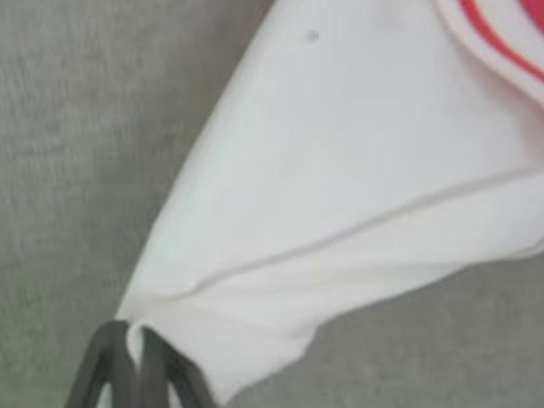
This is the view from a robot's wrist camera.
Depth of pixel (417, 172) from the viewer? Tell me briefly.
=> Roughly 0.155 m.
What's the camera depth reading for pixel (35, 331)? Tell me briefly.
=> It's about 0.140 m away.
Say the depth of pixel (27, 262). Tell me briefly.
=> About 0.142 m.
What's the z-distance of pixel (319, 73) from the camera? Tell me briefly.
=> About 0.148 m.
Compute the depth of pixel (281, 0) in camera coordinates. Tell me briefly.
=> About 0.151 m from the camera.
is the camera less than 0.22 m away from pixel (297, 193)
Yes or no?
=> yes
